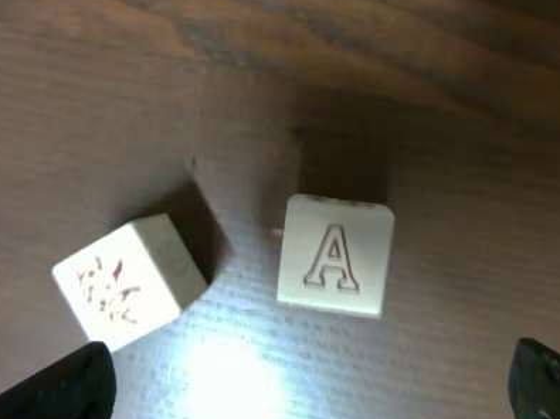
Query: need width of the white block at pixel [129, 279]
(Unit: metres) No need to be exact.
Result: 0.04 m
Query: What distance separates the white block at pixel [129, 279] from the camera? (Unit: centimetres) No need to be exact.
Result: Estimated at 13 cm.
